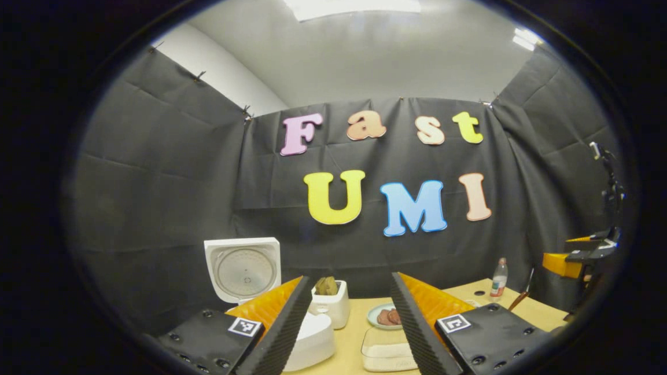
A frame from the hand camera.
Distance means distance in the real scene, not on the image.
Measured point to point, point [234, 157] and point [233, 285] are 1077 millimetres apart.
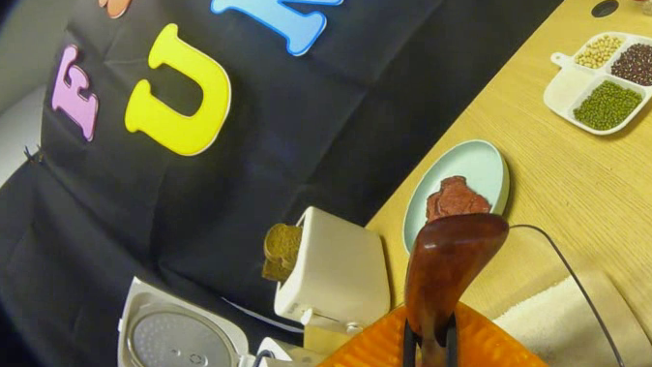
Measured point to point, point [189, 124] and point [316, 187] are 386 millimetres apart.
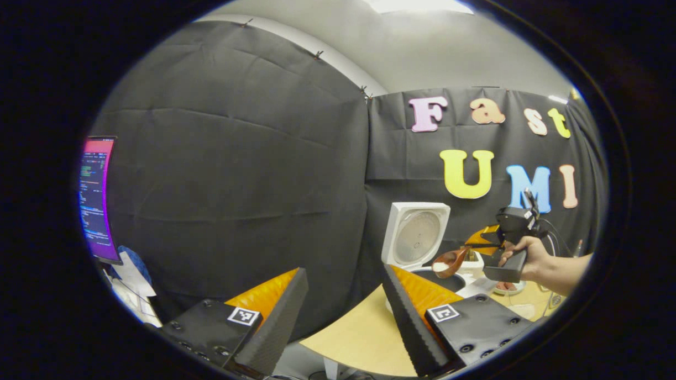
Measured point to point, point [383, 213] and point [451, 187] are 490 millimetres apart.
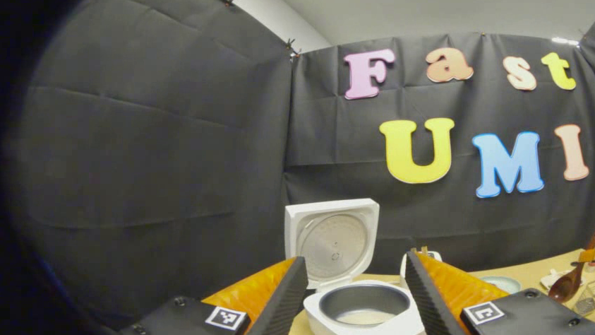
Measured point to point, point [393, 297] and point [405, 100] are 962 millimetres apart.
